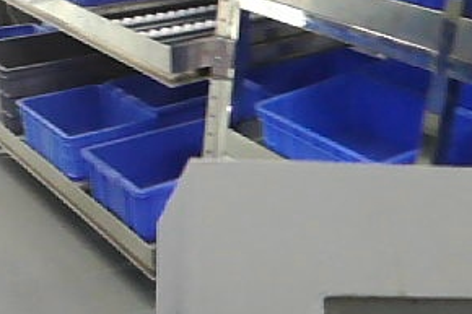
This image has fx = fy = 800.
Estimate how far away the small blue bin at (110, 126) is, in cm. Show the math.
Real span ≈ 44.1 cm
Edges: (29, 143), (155, 118)
Span in the image = √((155 - 29)² + (143 - 118)²) = 128 px
Distance = focal length × real span / span in the image = 800 × 44.1 / 128 = 275.6 cm
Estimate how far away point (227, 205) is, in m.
0.109
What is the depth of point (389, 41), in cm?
151.6
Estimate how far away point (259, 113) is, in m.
1.840
